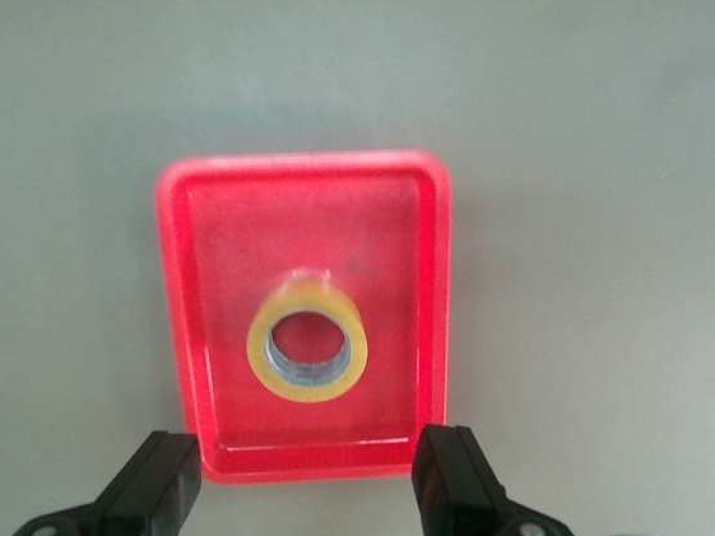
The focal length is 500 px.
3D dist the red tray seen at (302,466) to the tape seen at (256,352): 0.15 meters
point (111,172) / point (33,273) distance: 0.13 meters
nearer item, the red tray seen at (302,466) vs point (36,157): point (36,157)
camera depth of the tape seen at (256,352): 0.46 meters
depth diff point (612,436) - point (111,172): 0.10 meters
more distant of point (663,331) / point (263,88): point (663,331)
